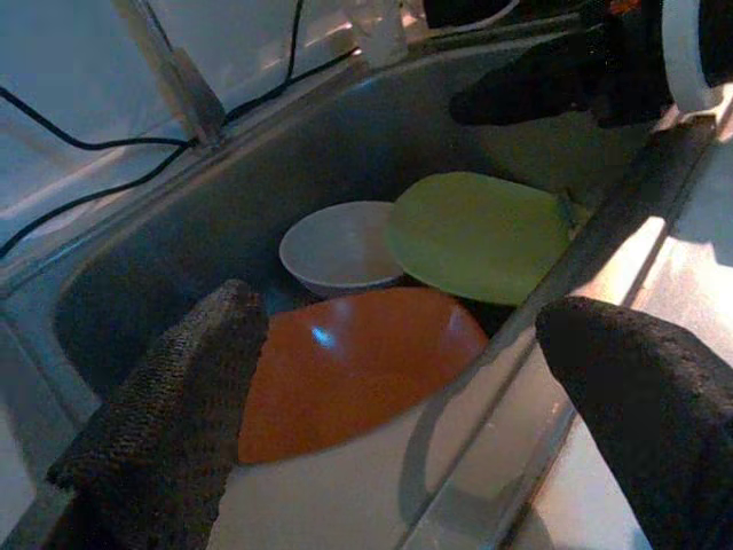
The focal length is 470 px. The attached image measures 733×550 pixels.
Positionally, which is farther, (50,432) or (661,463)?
(50,432)

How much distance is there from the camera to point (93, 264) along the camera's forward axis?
0.378 meters

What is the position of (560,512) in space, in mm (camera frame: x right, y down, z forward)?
(50, 62, 121)

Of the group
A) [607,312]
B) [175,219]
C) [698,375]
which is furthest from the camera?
[175,219]

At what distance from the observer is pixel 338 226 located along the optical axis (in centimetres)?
50.4

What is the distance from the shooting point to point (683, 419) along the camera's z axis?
0.062 metres

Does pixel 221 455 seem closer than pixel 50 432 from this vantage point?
Yes

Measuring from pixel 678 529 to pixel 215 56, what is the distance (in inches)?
23.31

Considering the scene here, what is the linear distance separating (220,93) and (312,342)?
333 millimetres

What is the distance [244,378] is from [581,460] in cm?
9.8

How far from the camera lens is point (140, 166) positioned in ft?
1.550

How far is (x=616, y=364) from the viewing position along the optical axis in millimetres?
78

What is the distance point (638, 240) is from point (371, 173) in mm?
402

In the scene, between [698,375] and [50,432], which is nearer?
[698,375]

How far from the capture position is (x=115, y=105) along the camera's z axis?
463 mm

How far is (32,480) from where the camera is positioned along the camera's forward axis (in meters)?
0.189

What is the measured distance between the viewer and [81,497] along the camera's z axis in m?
0.054

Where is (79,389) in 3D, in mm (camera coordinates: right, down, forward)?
(-153, 58, 243)

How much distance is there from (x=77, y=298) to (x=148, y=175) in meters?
0.163

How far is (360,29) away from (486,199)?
24.6 centimetres

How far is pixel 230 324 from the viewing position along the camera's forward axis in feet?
0.277

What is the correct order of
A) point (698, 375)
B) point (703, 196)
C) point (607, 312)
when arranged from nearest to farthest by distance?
1. point (698, 375)
2. point (607, 312)
3. point (703, 196)

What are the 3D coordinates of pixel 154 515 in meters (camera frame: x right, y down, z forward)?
(-0.029, 0.031, 0.061)
